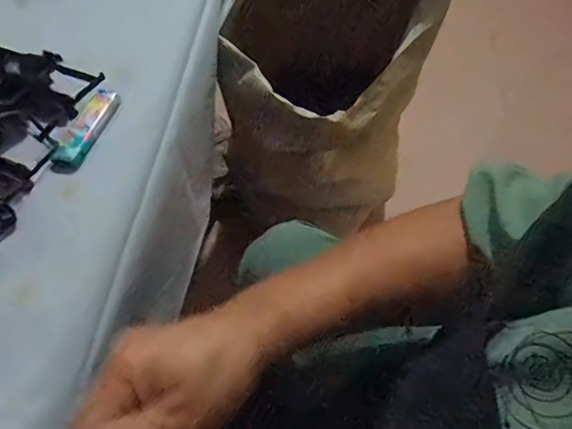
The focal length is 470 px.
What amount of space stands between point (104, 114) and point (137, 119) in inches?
1.70

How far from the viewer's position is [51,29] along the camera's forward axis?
1.656 ft

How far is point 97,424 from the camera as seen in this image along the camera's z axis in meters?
0.232

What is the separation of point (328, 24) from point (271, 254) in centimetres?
37.7

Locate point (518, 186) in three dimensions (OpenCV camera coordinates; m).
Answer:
(0.145, -0.018, 0.295)

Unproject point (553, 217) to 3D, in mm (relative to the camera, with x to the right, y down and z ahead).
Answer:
(147, 2, 260)

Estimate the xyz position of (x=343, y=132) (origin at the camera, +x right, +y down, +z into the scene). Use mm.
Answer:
(59, -84, 489)

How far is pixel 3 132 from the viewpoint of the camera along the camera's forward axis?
386 mm

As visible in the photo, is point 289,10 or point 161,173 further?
point 289,10

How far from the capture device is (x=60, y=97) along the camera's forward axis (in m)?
0.402

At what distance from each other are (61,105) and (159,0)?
0.198 m

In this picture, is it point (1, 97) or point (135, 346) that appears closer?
point (135, 346)

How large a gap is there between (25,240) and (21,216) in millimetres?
22

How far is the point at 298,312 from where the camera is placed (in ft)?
0.904

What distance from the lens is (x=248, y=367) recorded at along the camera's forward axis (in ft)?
0.828

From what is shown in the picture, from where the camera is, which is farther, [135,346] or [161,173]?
[161,173]

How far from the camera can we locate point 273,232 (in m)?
0.486

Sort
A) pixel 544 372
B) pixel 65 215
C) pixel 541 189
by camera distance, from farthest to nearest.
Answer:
pixel 65 215
pixel 541 189
pixel 544 372

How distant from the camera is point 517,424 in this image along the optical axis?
207 mm

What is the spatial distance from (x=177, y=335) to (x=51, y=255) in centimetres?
15.0

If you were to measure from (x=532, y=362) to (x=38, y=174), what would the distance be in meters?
0.358

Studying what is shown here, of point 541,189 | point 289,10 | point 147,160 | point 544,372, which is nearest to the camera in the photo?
point 544,372

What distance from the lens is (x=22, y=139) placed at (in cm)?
38.6
